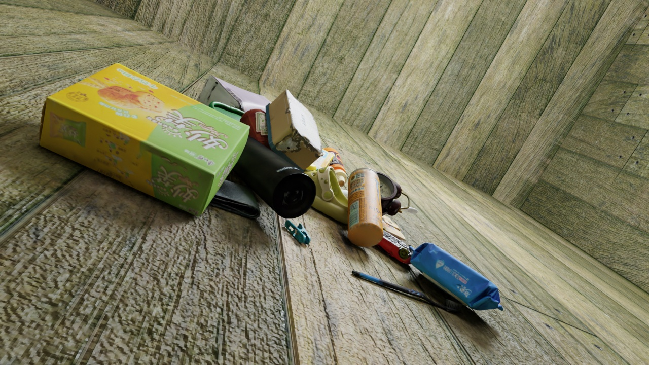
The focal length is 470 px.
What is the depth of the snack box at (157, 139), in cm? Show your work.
Edge pixels: (50, 95), (228, 176)
True size across the view ≈ 25.3 cm
Size in pixels = sqrt((228 - 50)^2 + (176 - 95)^2) = 196 px
Depth = focal length * true size / size in pixels = 470 * 25.3 / 196 = 60.7 cm
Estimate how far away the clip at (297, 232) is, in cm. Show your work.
Edge pixels: (286, 219), (309, 243)
True size across the view ≈ 4.8 cm
Size in pixels = sqrt((309 - 286)^2 + (243 - 219)^2) = 33 px
Depth = focal length * true size / size in pixels = 470 * 4.8 / 33 = 68.4 cm
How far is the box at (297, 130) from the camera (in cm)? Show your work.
Edge pixels: (266, 106), (318, 158)
True size across the view ≈ 13.4 cm
Size in pixels = sqrt((318 - 266)^2 + (158 - 106)^2) = 74 px
Depth = focal length * true size / size in pixels = 470 * 13.4 / 74 = 85.1 cm
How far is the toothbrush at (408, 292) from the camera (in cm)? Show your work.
Edge pixels: (351, 273), (461, 309)
True size across the view ≈ 16.5 cm
Size in pixels = sqrt((461 - 351)^2 + (309 - 273)^2) = 116 px
Depth = focal length * true size / size in pixels = 470 * 16.5 / 116 = 66.9 cm
